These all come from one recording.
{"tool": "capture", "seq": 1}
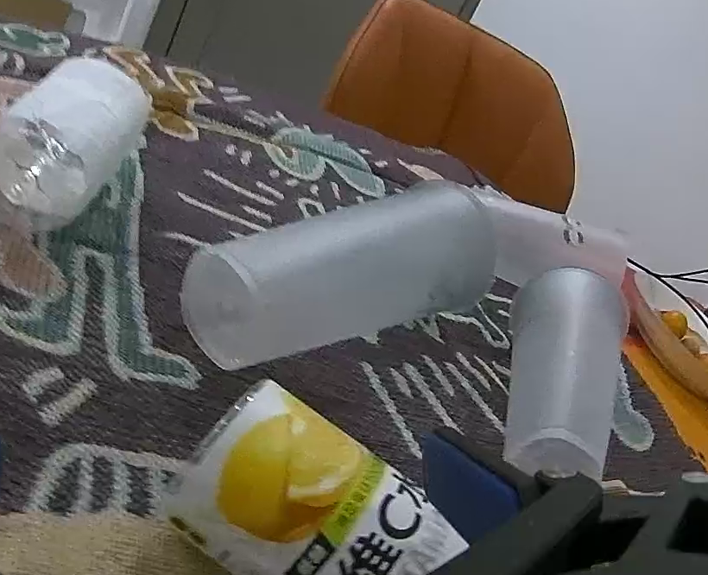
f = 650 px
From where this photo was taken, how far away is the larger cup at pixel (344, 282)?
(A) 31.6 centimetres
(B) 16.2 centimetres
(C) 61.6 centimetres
(A) 31.6 centimetres
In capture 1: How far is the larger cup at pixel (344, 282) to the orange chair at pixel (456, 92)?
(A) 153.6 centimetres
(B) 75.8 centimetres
(B) 75.8 centimetres
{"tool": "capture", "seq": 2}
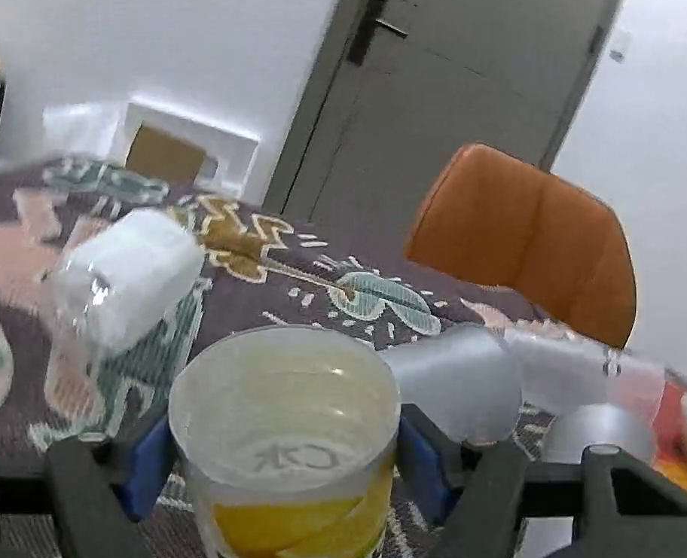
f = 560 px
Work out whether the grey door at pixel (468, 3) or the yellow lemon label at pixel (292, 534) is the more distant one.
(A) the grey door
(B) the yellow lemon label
(A) the grey door
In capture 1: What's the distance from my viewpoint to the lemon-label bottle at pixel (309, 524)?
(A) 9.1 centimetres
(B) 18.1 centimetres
(B) 18.1 centimetres
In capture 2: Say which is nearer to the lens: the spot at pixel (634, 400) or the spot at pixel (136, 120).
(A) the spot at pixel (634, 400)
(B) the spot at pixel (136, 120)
(A) the spot at pixel (634, 400)
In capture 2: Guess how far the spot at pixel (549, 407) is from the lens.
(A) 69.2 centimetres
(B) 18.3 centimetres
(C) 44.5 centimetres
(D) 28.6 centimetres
(C) 44.5 centimetres
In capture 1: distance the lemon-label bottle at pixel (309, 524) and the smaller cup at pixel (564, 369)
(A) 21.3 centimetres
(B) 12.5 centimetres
(A) 21.3 centimetres
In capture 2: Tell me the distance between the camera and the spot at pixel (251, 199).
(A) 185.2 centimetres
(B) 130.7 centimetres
(A) 185.2 centimetres
